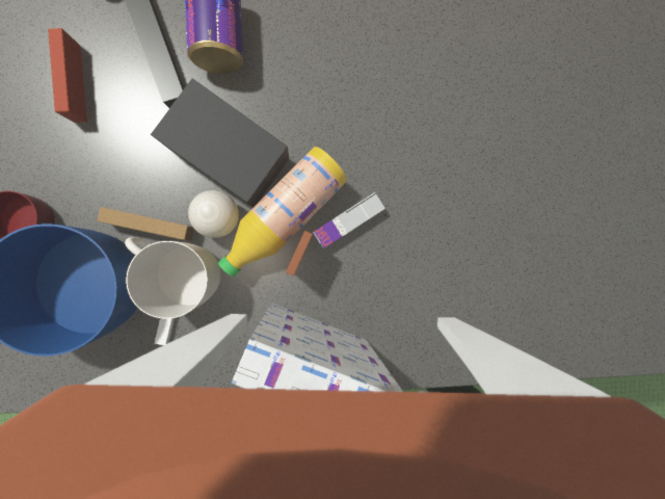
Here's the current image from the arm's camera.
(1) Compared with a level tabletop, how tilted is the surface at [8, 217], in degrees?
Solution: 0
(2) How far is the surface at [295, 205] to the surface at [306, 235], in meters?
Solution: 0.046
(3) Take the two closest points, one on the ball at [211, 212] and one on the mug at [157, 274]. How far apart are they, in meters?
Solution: 0.017
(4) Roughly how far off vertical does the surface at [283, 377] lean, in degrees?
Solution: 90
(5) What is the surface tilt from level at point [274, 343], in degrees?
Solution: 89
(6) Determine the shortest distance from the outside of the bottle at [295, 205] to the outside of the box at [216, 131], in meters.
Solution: 0.006
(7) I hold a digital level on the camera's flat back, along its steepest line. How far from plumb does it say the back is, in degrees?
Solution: 85
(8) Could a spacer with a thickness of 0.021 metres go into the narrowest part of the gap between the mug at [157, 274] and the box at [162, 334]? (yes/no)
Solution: No.
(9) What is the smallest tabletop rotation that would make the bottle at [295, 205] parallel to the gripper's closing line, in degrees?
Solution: 46
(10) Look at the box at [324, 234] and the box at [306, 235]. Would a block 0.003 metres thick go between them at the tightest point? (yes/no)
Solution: Yes.
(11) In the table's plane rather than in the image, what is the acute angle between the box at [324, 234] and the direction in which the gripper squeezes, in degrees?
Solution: 34
